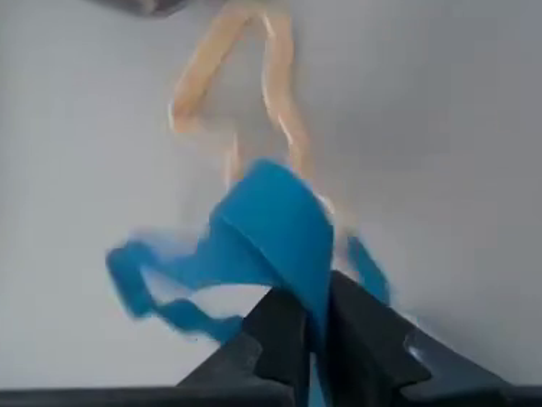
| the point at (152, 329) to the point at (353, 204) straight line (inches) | 6 |
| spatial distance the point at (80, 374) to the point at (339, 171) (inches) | 10 |
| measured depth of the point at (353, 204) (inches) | 10 |
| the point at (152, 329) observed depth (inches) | 13 |
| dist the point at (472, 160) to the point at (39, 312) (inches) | 12 |
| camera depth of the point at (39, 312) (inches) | 13 |
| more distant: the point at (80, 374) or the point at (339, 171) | point at (80, 374) |
